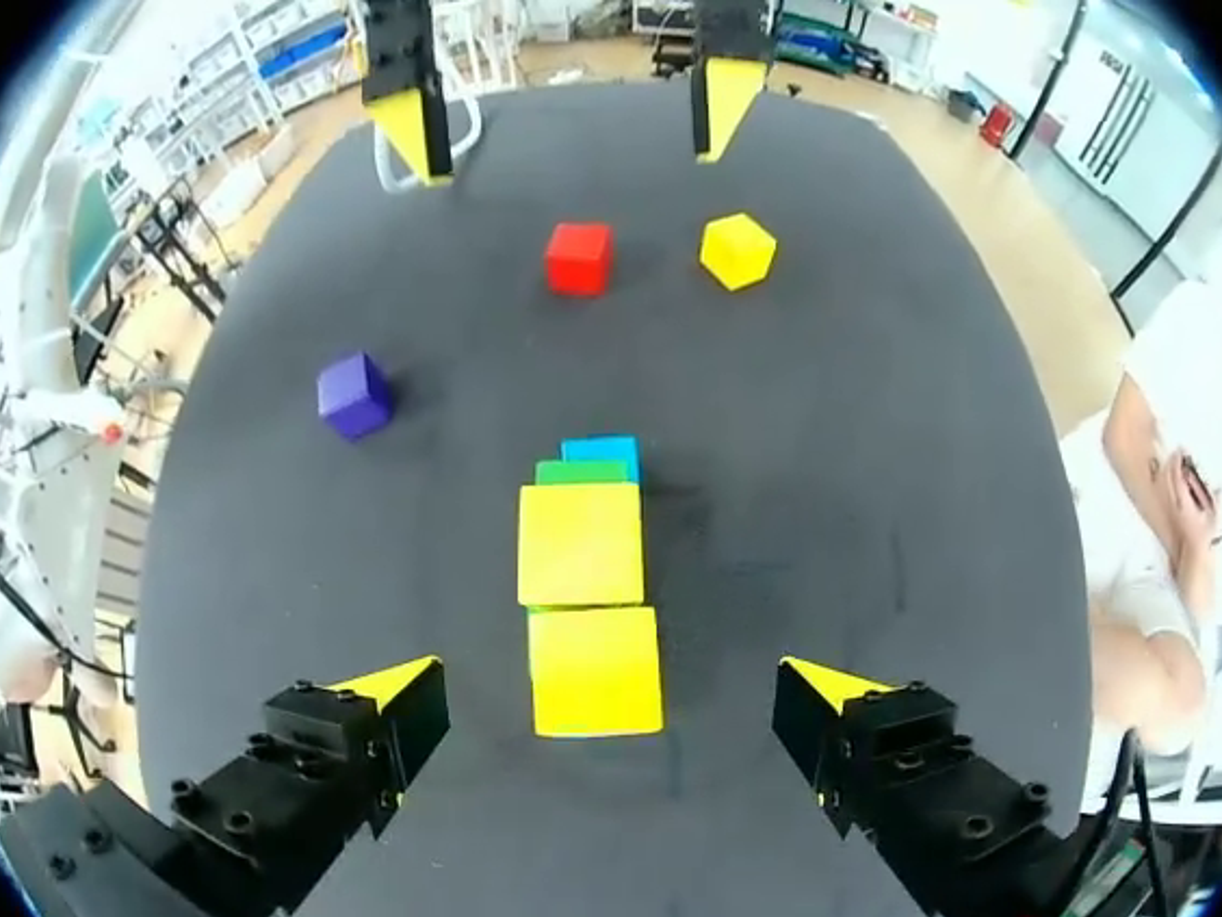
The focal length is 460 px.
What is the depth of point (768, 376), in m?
0.23
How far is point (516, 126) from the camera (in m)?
0.32
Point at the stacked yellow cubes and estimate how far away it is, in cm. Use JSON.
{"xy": [581, 540], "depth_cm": 11.0}
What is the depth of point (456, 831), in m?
0.16
